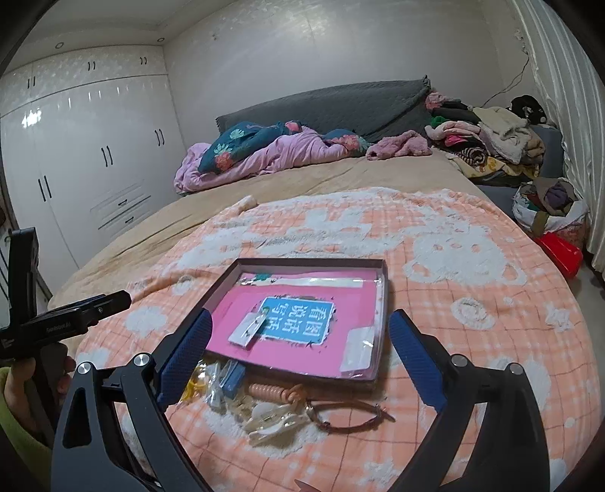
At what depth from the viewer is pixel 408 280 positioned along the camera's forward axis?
372mm

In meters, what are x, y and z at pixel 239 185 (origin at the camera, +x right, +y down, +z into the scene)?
(-0.399, -0.414, 1.447)

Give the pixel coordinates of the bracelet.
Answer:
(352, 414)

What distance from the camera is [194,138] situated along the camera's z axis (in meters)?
2.526

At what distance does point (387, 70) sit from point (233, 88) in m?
1.629

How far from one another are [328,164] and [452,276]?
1.271m

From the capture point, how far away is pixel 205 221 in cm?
91.7

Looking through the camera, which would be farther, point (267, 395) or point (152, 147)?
point (152, 147)

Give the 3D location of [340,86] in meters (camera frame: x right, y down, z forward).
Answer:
(0.371, -1.501, 1.750)

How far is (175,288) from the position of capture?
505mm

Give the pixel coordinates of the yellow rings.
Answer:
(191, 384)

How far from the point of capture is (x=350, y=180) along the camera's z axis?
1006 mm

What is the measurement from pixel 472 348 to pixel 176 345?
12.67 inches

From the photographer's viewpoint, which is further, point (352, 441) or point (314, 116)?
point (314, 116)

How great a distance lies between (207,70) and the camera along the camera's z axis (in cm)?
198.7

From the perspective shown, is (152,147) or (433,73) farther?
(152,147)

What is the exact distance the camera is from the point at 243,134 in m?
1.539

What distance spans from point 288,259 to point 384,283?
0.190 metres

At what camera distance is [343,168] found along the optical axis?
124.2 centimetres
